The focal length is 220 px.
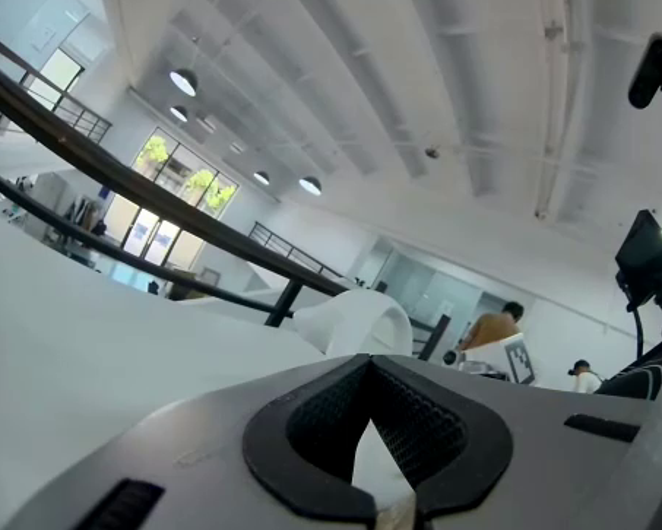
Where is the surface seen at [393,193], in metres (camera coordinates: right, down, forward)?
(1.467, -1.703, 4.910)

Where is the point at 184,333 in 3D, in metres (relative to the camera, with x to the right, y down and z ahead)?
(-0.379, 0.179, 0.526)

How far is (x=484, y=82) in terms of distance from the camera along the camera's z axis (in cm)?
177.5

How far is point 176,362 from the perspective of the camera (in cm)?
41.6

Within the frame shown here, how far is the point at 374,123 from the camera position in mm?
3744

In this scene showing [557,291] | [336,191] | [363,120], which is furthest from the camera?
[336,191]

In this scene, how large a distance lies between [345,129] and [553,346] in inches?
226.91

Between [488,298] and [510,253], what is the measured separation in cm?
184.3

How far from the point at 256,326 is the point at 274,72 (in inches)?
184.38

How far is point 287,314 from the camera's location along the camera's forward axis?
1.11 metres

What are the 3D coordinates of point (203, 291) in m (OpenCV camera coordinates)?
(-0.473, 0.101, 0.787)

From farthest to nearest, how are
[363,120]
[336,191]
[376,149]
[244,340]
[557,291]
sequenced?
[336,191]
[376,149]
[363,120]
[557,291]
[244,340]

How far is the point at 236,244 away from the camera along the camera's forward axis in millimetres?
783

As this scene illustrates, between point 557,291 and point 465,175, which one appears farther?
point 465,175

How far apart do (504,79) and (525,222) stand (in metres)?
2.50

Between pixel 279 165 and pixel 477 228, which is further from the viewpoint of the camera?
pixel 279 165

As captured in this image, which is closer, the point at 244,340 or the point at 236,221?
the point at 244,340

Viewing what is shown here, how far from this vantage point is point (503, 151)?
2.36 m

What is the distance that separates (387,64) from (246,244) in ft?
11.38

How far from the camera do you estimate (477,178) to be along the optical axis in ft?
10.82

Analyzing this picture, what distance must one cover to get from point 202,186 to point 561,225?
891.7 centimetres

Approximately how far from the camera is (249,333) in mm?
739

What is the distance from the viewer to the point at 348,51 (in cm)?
252.1
